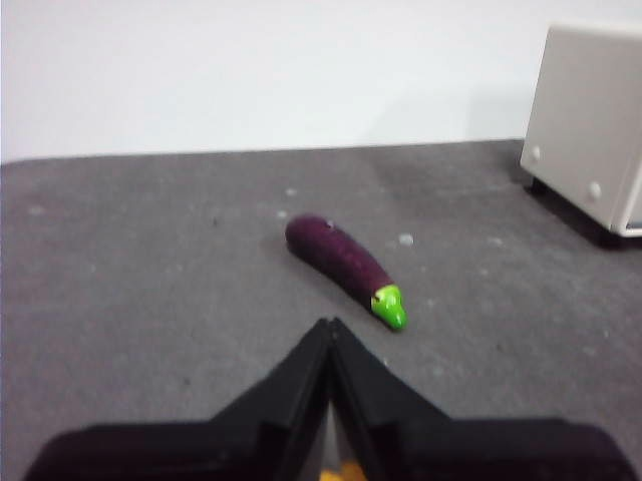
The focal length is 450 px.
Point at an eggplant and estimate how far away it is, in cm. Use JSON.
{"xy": [313, 235], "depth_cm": 41.2}
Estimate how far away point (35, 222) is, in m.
0.510
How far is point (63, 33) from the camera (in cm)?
62.6
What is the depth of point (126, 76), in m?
0.665
